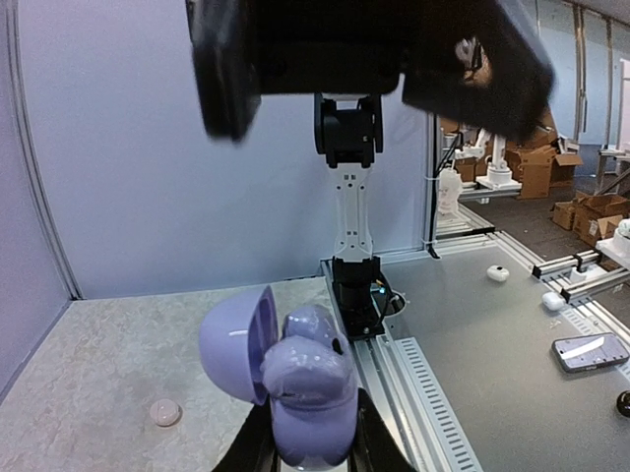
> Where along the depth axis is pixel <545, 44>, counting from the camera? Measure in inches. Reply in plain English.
Roughly 130.5 inches from the viewpoint.
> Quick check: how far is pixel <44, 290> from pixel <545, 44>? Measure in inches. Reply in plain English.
About 213.9 inches apart.
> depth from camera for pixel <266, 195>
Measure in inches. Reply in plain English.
30.5 inches, roughly.
